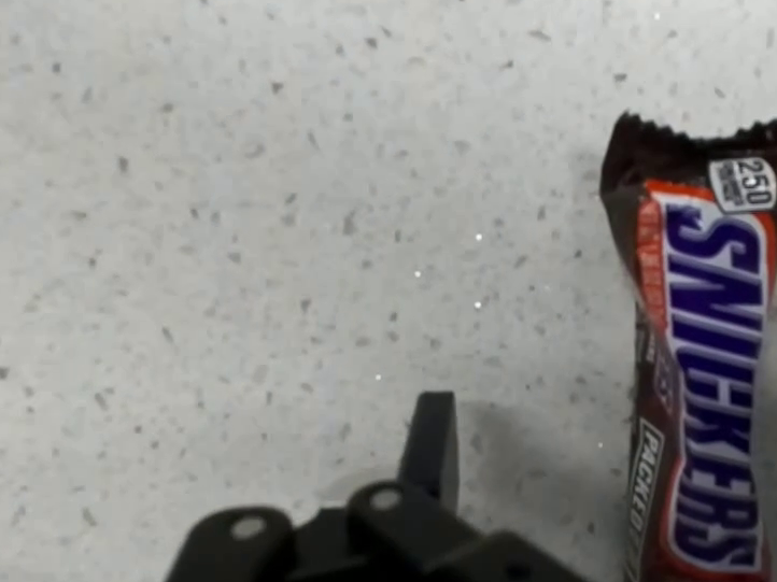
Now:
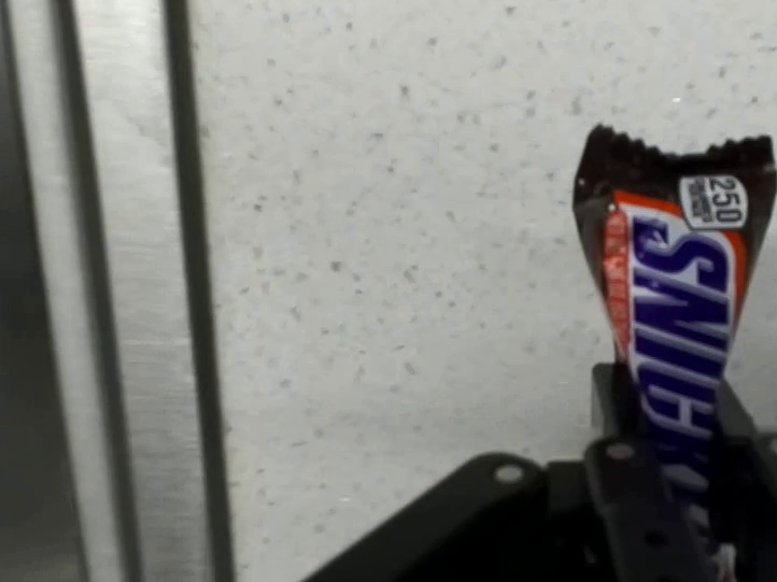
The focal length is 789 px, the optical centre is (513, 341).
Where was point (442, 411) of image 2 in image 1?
[128, 577]
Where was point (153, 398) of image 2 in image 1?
out of view
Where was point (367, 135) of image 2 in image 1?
[62, 210]
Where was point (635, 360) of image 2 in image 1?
moved
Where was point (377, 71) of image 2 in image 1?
[84, 131]
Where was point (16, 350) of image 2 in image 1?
out of view
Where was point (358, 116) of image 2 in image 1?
[52, 185]
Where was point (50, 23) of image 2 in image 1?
out of view
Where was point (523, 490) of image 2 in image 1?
on the gripper
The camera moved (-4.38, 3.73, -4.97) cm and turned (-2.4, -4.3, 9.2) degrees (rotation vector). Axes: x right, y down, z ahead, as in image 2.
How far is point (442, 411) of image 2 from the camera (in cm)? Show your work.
Same point in image 1: (128, 577)
Lens distortion: small
Corrected for the turn = (128, 577) rotated by (2.4, 4.3, -9.2) degrees = (241, 586)
Parallax in x = 241 - 442 = -201 px
Pixels from centre = 241 - 513 = -272 px
Depth = (focal length · move right - pixels from centre · move ahead) / parallax = (789 · (-4.38) - (-272) · (-4.97)) / (-201) = (-3455.82 - 1351.84) / (-201) = -4807.66 / (-201) = 23.9 cm
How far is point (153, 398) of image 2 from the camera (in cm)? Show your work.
Same point in image 1: out of view, so can't triangulate
Estimated depth ≈ 23.5 cm
